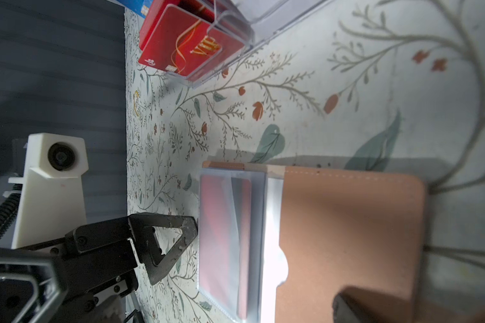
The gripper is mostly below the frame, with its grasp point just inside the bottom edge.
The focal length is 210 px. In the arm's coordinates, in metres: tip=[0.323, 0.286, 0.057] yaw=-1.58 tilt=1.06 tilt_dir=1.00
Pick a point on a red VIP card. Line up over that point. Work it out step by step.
Red VIP card: at (182, 44)
Where the gripper would land: (286, 286)
Error right in the picture ≈ -0.064 m
Error up in the picture ≈ 0.146 m
Picture right, in the arm's axes = (cos(yaw), sin(yaw)) = (cos(-1.58), sin(-1.58)) = (-0.009, -1.000)
Picture up, in the arm's axes = (-sin(yaw), cos(yaw)) = (1.000, -0.009)
Move = error right * picture right + error up * picture up = -0.064 * (-0.009, -1.000) + 0.146 * (1.000, -0.009) = (0.147, 0.063) m
Goal = tip + move = (0.323, 0.286) + (0.147, 0.063) = (0.470, 0.349) m
Distance to move = sqrt(0.147^2 + 0.063^2) = 0.160 m
Lined up to begin with (within 0.02 m)? 0.160 >= 0.02, so no
